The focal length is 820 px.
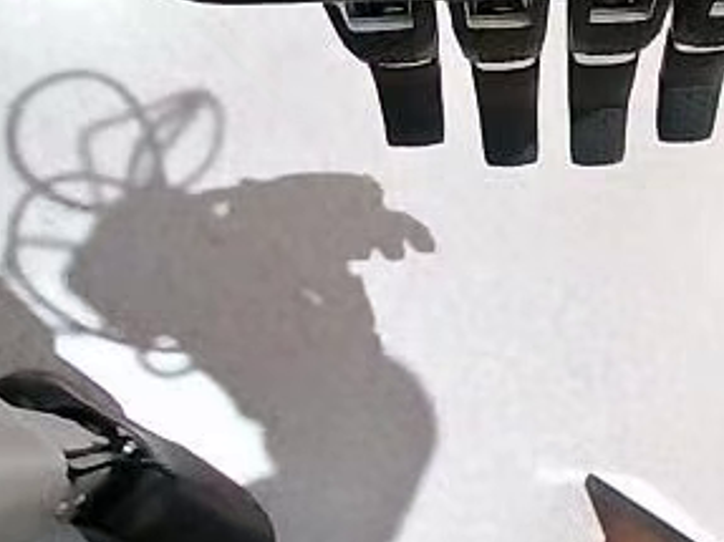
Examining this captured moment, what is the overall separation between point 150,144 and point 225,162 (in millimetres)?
41

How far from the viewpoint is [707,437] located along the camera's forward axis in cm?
54.9

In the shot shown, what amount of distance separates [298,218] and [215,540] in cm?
18.2

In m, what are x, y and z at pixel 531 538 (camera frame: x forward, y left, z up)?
(0.526, -0.108, -0.171)

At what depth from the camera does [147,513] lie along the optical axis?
0.441 m

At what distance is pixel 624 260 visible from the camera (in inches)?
21.39

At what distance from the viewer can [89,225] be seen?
0.498 metres

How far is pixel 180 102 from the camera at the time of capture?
50.8cm

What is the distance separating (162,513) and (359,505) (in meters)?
0.117

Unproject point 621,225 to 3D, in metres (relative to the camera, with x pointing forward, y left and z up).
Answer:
(0.544, -0.178, 0.031)

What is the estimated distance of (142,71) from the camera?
0.506 metres

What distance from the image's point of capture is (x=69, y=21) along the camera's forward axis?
0.502 m

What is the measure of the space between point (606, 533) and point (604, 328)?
0.134m

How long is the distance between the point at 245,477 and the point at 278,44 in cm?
25.7

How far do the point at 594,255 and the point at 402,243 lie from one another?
0.432ft

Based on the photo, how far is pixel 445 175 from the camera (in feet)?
1.731

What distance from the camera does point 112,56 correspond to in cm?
50.4

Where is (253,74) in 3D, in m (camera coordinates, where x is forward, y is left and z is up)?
(0.515, 0.063, 0.119)
